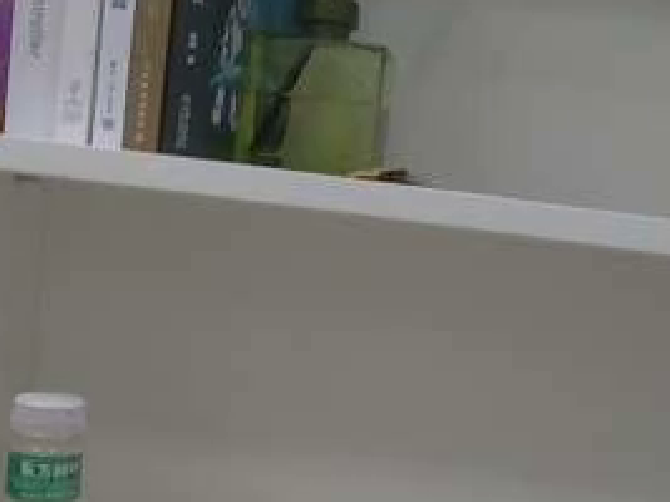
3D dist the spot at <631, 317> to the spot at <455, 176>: 172 millimetres
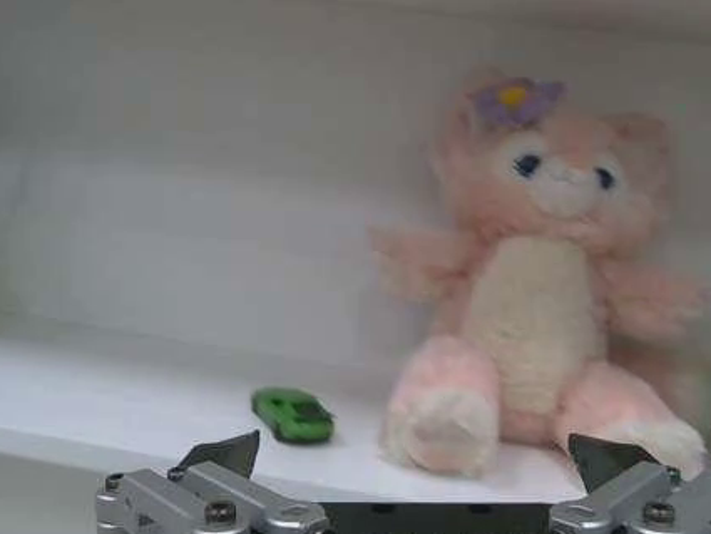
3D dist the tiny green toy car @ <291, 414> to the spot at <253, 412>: 59 millimetres
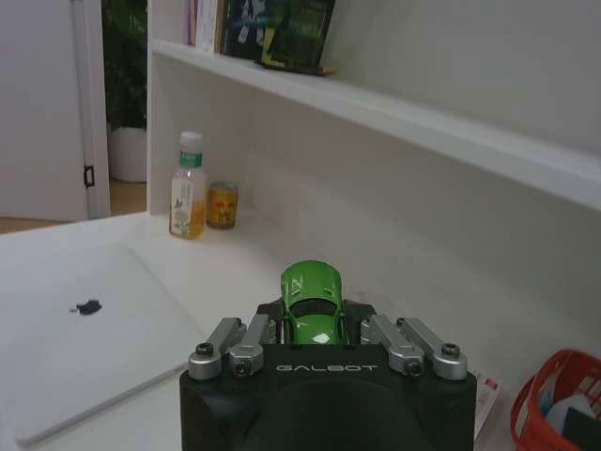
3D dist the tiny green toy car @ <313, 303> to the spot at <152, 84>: 575 millimetres
